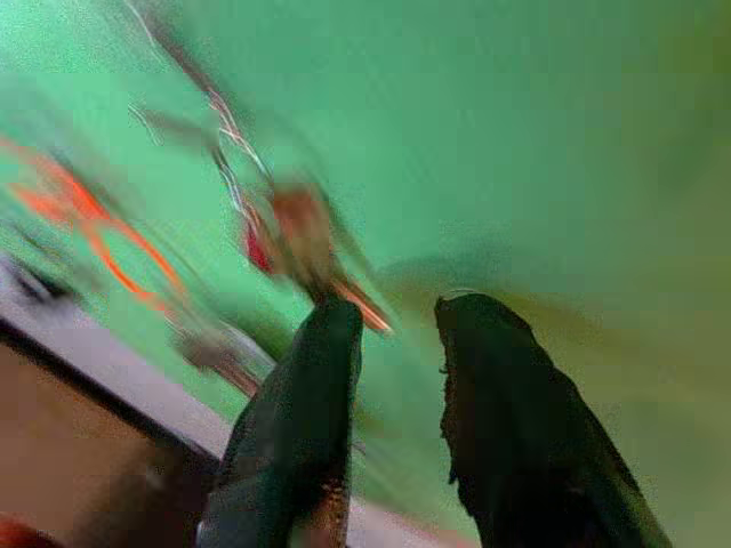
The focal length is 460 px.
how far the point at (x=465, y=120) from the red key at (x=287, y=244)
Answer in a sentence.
The segment joining the point at (x=465, y=120) and the red key at (x=287, y=244) has a length of 5.3 centimetres.
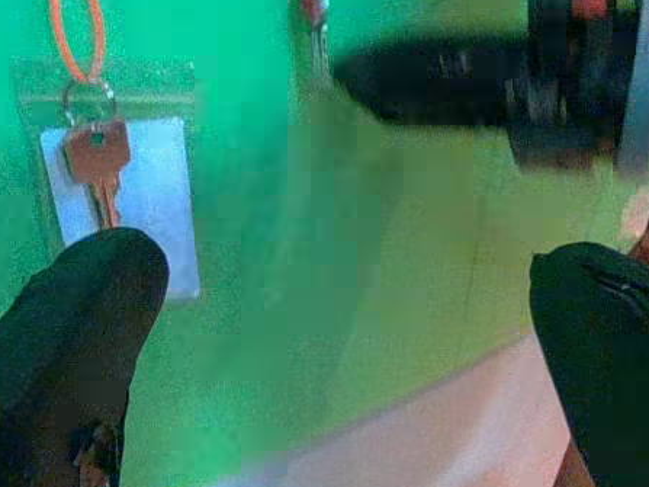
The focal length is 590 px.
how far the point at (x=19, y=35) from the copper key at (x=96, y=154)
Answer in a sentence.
The segment joining the point at (x=19, y=35) and the copper key at (x=96, y=154) has a length of 4.3 centimetres.
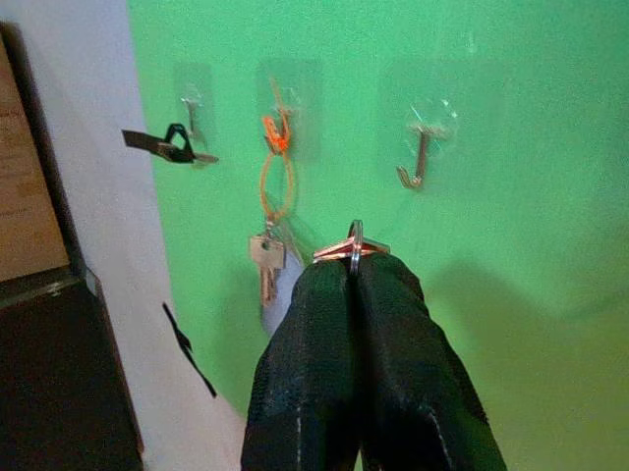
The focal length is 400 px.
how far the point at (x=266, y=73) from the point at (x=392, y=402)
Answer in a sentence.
The segment joining the point at (x=266, y=73) and the point at (x=392, y=402) has a length of 19.2 centimetres.
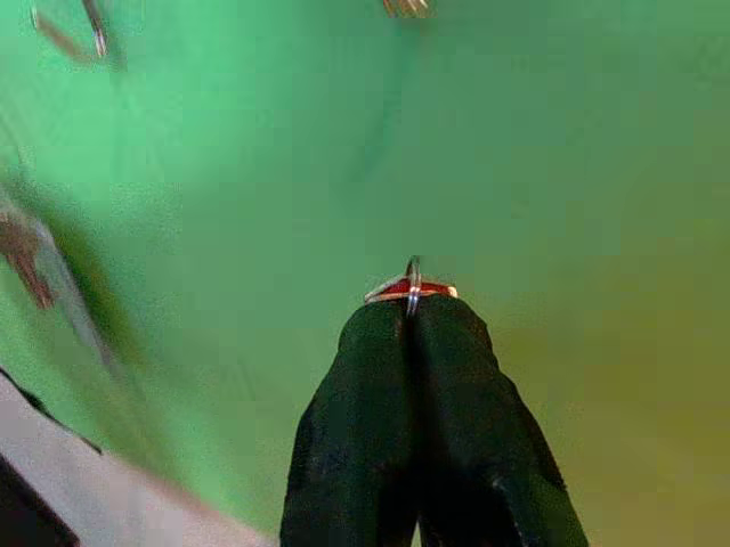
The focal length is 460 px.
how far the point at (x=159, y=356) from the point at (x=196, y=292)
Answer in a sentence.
The segment joining the point at (x=159, y=356) and the point at (x=196, y=292) has a length of 6.4 centimetres.
